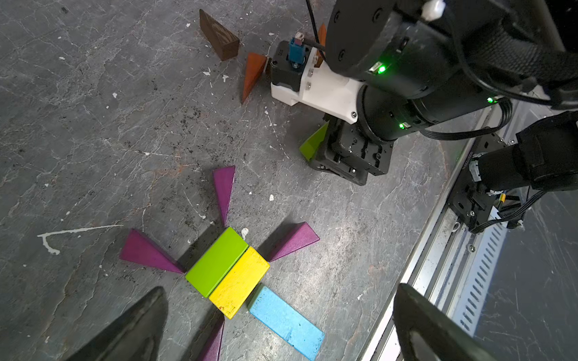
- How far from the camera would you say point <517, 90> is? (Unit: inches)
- Approximately 5.6 in.
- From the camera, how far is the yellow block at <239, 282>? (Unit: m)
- The camera is 0.228 m from the yellow block at <239, 282>.
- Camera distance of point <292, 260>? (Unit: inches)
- Roughly 11.0 in from the viewpoint.
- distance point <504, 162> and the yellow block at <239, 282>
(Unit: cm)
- 42.3 cm or so.
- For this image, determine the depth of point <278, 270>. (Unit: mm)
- I'd estimate 271 mm.
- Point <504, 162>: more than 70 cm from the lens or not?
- No.
